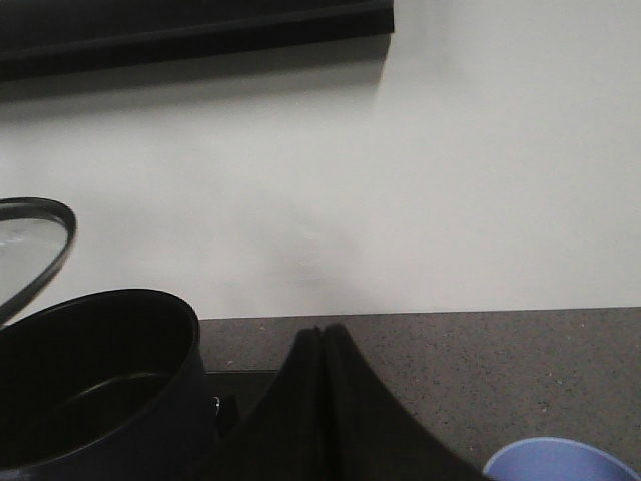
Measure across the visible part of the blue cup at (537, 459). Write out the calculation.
True size ≈ 7.1 cm
Endpoints: (490, 459), (617, 459)
Size in pixels = 617 − 490 = 127 px
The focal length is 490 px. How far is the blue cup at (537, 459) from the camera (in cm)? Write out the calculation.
Distance = focal length × true size ÷ size in pixels = 490 × 7.1 ÷ 127 = 27.4 cm
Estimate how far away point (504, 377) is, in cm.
45.6
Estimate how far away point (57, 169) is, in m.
0.538
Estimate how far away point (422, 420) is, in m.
0.424
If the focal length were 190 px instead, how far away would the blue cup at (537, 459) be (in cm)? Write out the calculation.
Distance = focal length × true size ÷ size in pixels = 190 × 7.1 ÷ 127 = 10.6 cm
